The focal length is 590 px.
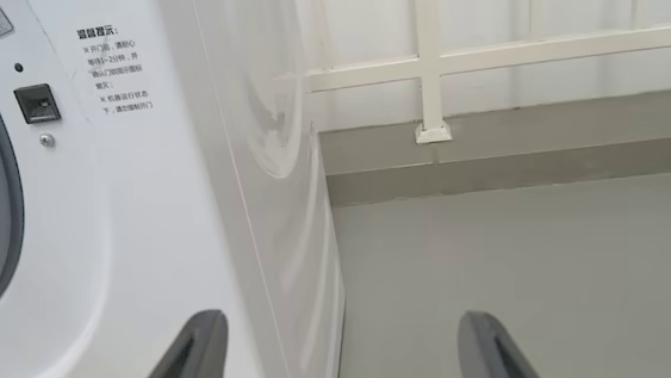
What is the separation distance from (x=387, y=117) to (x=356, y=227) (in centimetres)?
30.0

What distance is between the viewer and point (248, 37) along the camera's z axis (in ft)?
1.50

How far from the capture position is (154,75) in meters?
0.32

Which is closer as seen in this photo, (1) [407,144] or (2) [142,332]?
(2) [142,332]

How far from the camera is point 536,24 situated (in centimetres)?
112.1

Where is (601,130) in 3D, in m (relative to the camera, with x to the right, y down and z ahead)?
(0.499, -0.108, 1.115)

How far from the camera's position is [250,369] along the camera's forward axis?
41.5cm

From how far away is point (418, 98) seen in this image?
1.25 m

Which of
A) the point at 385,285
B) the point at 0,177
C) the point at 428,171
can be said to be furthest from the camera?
the point at 428,171

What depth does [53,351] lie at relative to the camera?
0.44m

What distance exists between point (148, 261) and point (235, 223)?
2.43 inches

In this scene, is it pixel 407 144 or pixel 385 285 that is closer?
pixel 385 285

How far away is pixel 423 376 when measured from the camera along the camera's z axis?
72.8 centimetres

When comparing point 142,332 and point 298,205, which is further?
point 298,205

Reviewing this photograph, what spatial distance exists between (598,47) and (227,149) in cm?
95.2

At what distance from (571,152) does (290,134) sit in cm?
68.4

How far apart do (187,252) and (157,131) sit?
82mm

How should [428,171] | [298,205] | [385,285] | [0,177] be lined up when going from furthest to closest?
[428,171] → [385,285] → [298,205] → [0,177]

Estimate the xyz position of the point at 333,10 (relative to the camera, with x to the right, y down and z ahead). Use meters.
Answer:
(-0.004, -0.339, 1.143)

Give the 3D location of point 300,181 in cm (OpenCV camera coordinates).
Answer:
(-3.5, -0.6, 60.8)

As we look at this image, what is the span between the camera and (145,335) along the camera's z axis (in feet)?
1.34

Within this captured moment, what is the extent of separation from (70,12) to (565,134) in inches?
39.28

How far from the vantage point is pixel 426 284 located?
2.951ft
